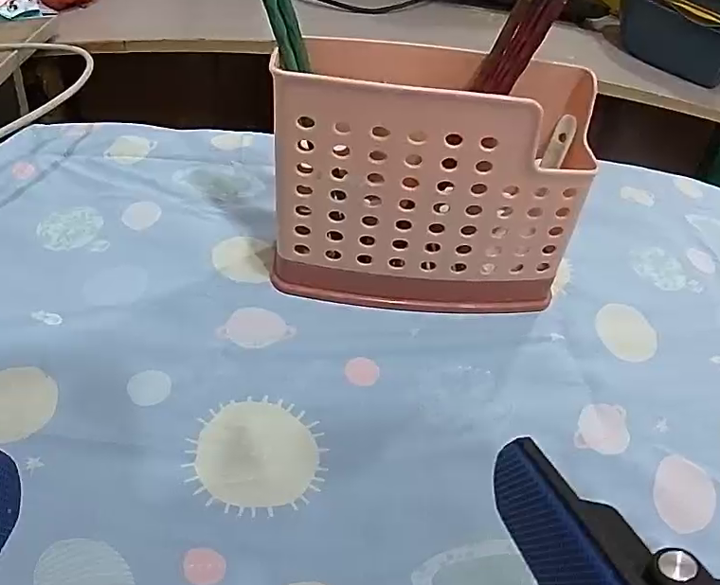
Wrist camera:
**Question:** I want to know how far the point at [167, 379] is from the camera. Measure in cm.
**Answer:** Roughly 30.6 cm

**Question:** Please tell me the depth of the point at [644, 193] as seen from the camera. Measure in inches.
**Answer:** Roughly 19.8 in

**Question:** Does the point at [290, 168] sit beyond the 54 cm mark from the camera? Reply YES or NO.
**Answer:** NO

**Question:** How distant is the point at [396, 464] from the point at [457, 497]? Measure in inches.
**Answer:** Roughly 1.4 in

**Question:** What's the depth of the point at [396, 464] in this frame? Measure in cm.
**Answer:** Roughly 28.7 cm

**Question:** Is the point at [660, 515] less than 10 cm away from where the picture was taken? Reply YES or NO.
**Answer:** NO

